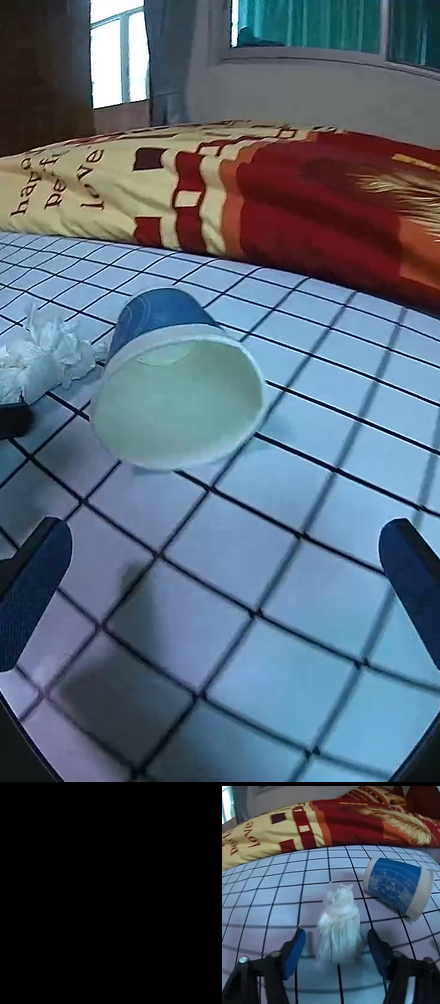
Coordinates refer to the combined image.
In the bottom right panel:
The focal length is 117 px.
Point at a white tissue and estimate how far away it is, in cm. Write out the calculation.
Location: (341, 929)
Edges: (317, 927), (360, 922)
Span in pixels = √((360 − 317)² + (927 − 922)²) = 43 px
Actual span ≈ 4.2 cm
Depth = focal length × actual span ÷ span in pixels = 117 × 4.2 ÷ 43 = 11.4 cm
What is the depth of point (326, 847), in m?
0.294
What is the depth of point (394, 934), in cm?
12.9
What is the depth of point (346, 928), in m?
0.106
